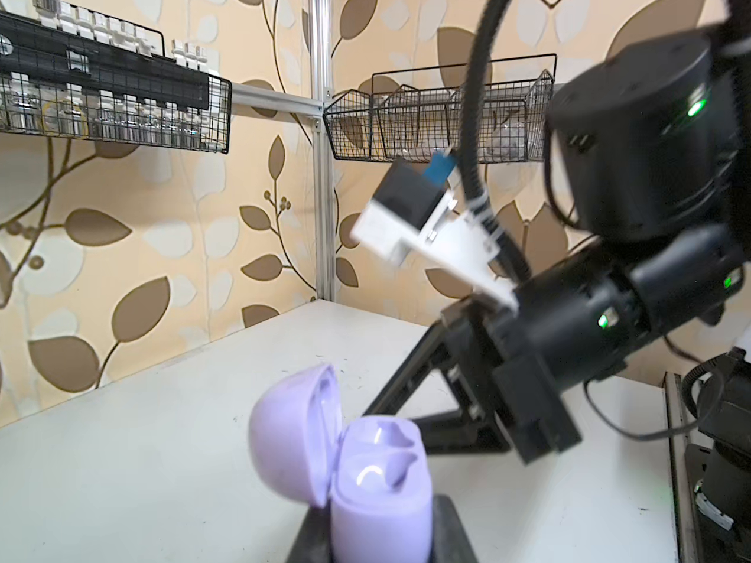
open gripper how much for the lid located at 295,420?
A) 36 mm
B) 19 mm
B)
